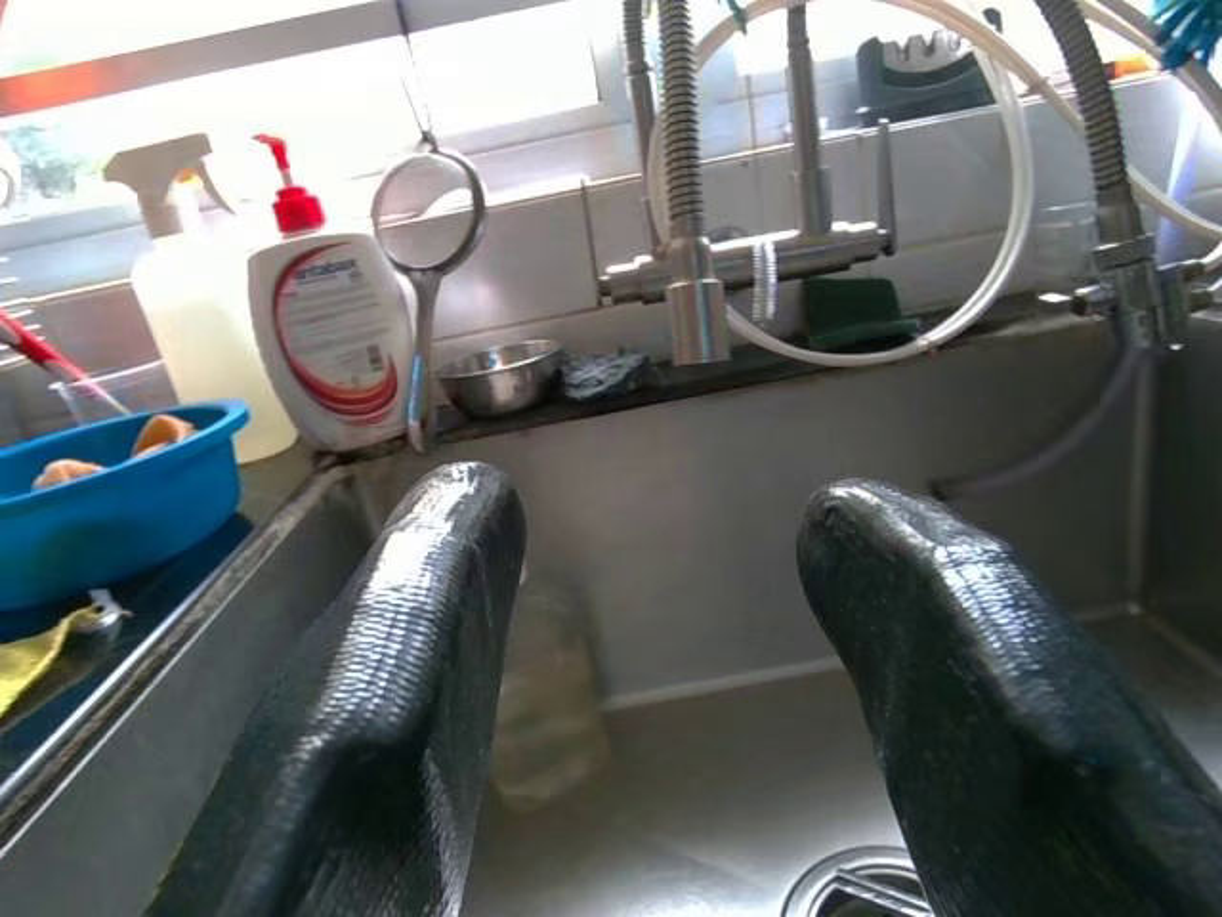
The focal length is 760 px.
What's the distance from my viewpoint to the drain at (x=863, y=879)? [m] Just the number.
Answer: 0.41
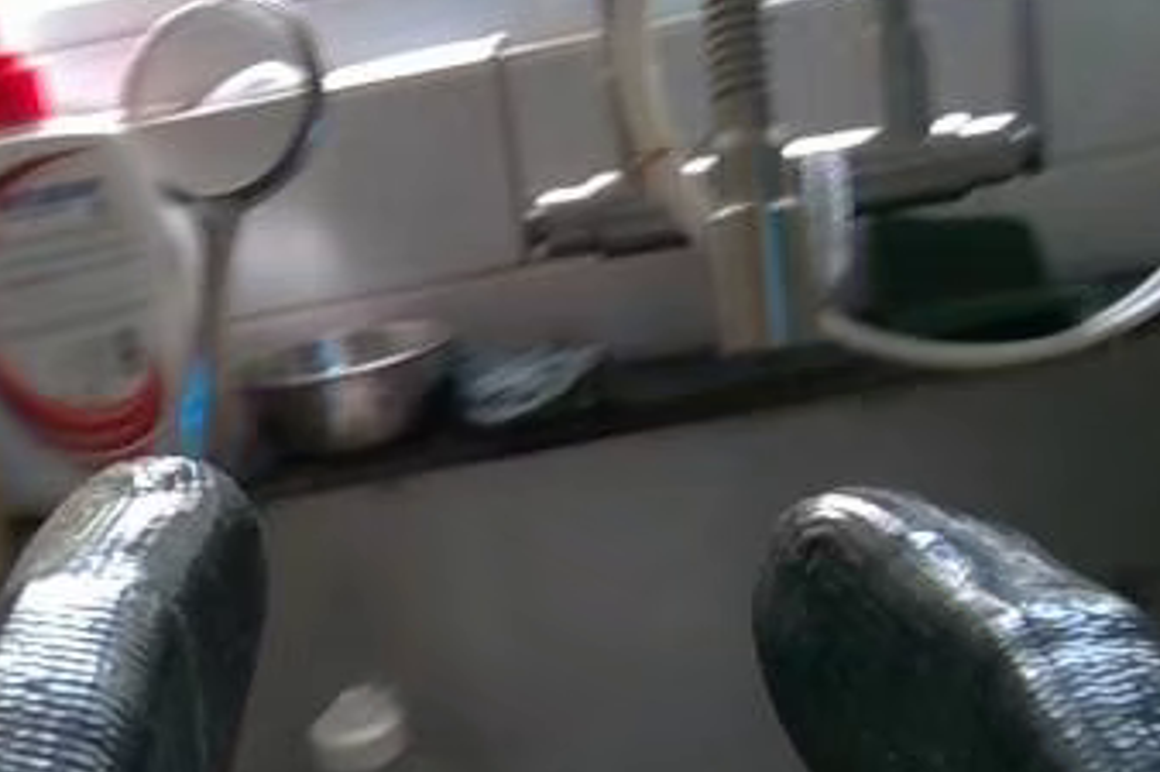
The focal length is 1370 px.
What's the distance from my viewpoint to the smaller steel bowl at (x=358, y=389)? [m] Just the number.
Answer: 0.49
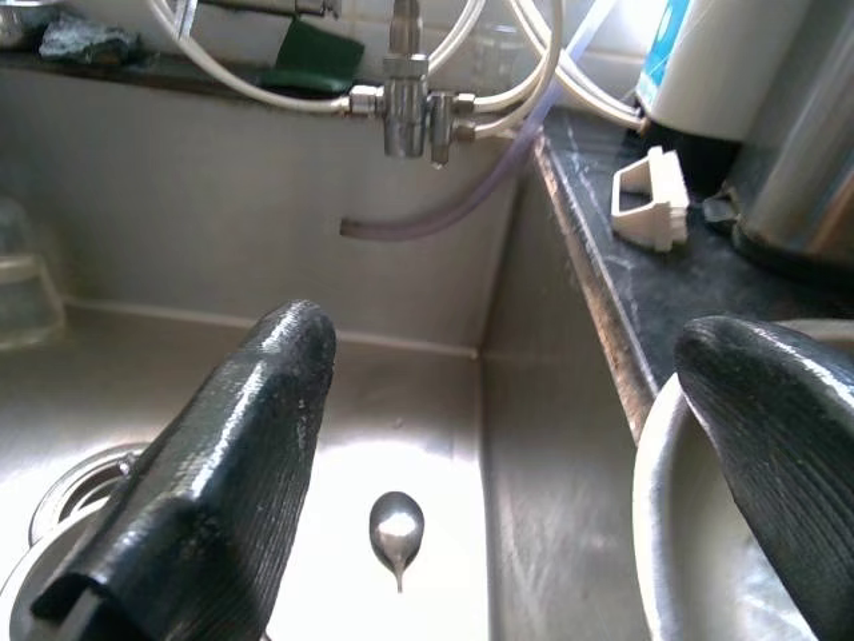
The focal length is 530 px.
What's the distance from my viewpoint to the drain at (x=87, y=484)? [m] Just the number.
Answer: 0.40
